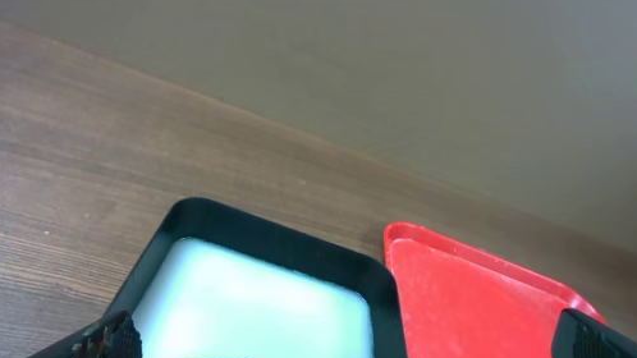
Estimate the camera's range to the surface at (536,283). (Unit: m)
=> about 0.498 m
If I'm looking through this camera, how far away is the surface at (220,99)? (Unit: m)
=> about 0.597 m
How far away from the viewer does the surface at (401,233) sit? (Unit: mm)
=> about 472 mm
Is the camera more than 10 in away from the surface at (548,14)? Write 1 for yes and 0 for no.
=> 1
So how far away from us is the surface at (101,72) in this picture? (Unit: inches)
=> about 20.6 in
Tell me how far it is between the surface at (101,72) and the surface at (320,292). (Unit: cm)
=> about 38.8 cm
